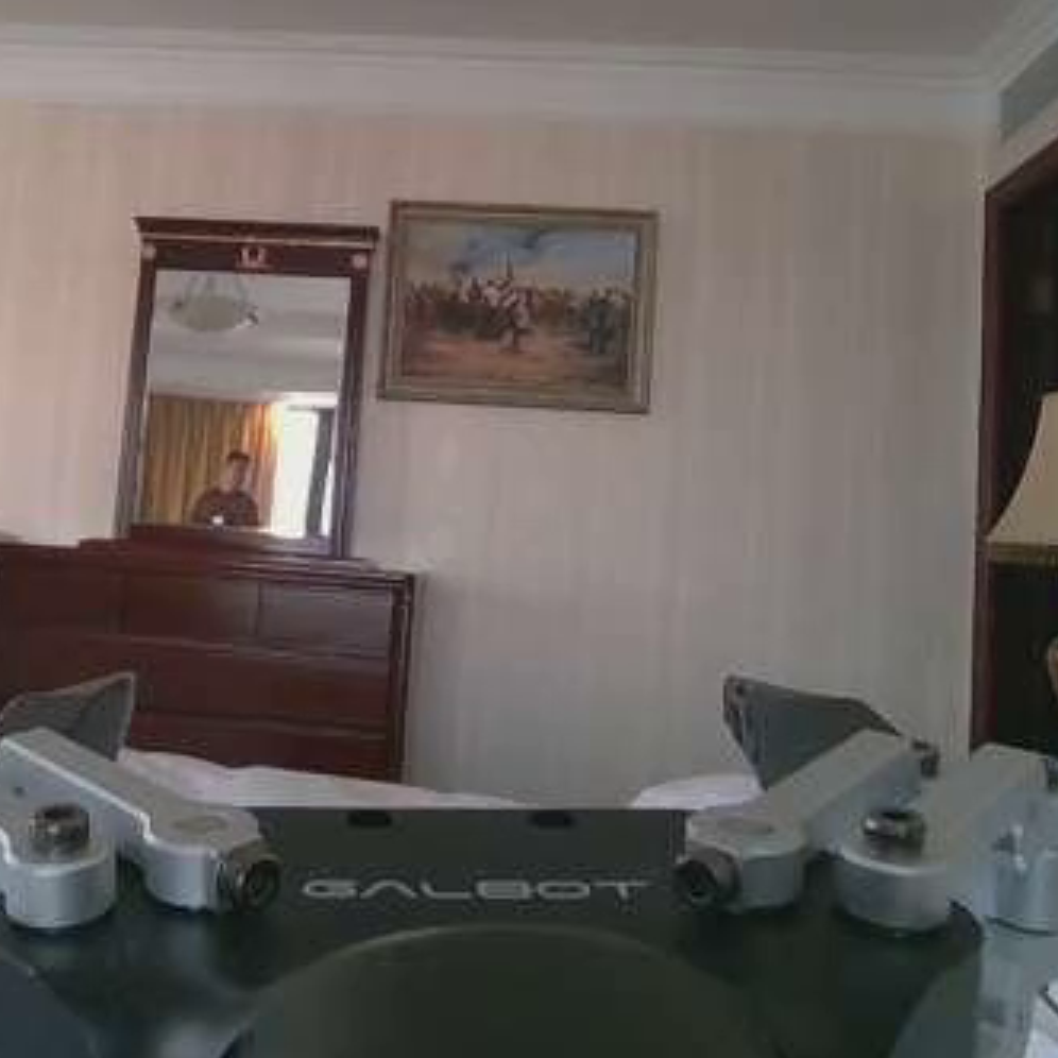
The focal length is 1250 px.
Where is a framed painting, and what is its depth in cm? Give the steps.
Position in the image: (517, 307)
Edge pixels: (388, 299), (652, 313)
Apparent size = √((652 − 388)² + (313 − 299)²) = 264 px
True size ≈ 79.8 cm
Distance from the camera = focal length × true size / apparent size = 1250 × 79.8 / 264 = 377.8 cm
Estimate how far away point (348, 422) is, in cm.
375.6
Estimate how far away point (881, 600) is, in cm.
358.0
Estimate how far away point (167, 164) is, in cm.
395.7
